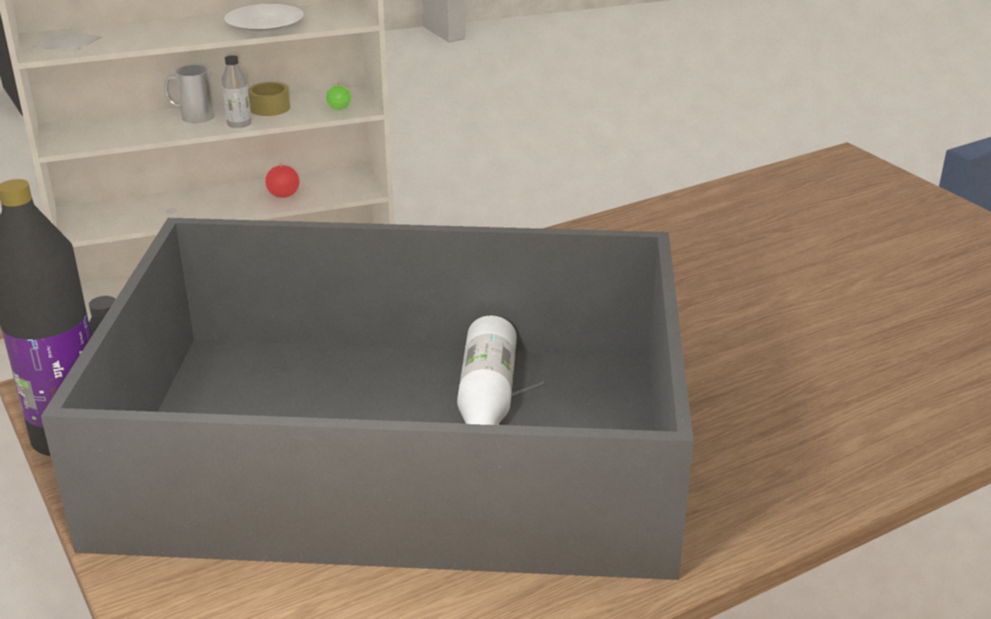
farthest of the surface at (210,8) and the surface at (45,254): the surface at (210,8)
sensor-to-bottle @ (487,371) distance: 1.38 meters
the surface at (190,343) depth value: 1.53 meters
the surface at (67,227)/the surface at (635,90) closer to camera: the surface at (67,227)
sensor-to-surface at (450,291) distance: 1.48 meters
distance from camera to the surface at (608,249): 1.44 meters
